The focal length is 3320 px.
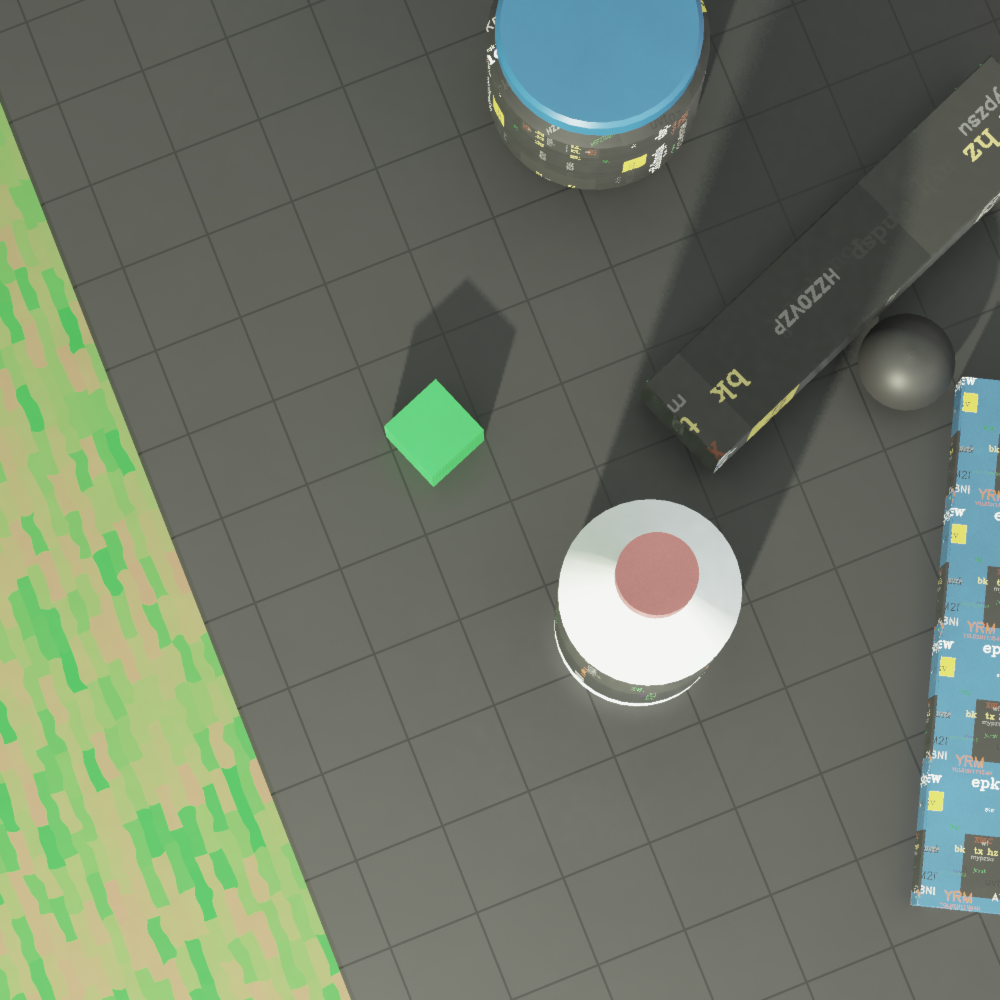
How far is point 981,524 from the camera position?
135.4cm

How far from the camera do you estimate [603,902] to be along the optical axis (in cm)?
135.7

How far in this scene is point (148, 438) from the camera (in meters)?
1.382

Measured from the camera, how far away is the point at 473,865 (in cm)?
135.9

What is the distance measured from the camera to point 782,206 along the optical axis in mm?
1394

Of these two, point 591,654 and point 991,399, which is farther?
point 991,399

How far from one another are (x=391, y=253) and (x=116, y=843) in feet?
3.057

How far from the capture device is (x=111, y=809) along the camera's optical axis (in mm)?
2238

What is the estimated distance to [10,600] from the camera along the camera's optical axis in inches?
88.87

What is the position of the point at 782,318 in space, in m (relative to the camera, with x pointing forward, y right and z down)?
(1.349, 0.115, -0.074)

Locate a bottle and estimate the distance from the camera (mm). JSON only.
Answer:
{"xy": [645, 601], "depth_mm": 1185}

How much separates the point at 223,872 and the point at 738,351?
0.980 metres

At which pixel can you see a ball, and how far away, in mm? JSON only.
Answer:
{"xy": [906, 361], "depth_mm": 1346}

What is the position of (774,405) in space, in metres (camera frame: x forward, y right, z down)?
(1.345, 0.111, -0.038)

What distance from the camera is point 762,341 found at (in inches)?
53.07

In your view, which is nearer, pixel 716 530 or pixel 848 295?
pixel 716 530

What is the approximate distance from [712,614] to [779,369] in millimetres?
159

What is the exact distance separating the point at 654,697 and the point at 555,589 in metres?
0.076
